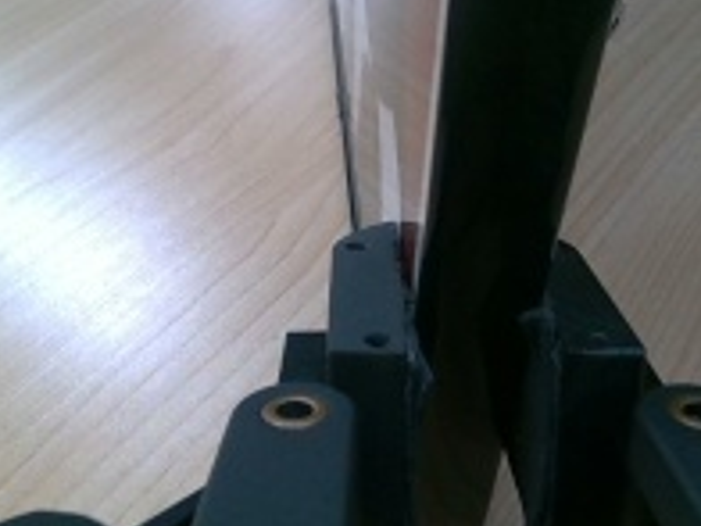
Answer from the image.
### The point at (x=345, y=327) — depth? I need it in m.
0.084

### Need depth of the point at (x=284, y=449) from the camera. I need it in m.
0.069

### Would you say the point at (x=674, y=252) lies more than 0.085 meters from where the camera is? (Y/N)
Y

